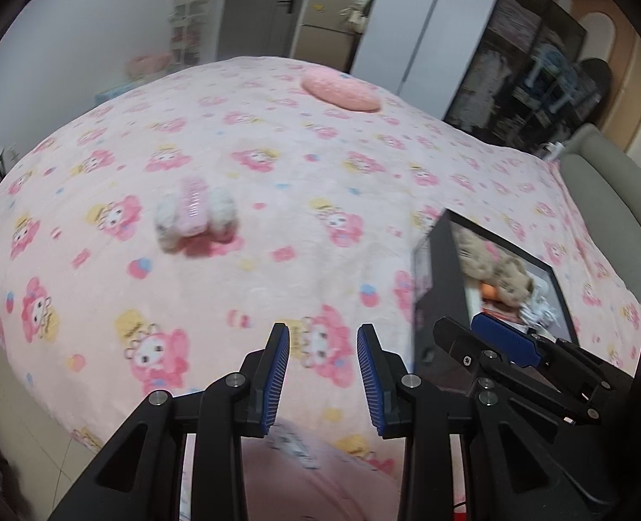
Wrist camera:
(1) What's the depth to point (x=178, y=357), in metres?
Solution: 0.229 m.
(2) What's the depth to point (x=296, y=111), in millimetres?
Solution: 651 mm.
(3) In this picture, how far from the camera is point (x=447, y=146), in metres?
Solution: 0.781 m.
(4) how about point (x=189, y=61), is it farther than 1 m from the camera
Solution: Yes.
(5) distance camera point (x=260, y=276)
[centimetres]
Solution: 31.4 cm.
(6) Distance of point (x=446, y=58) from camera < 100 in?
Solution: Yes.
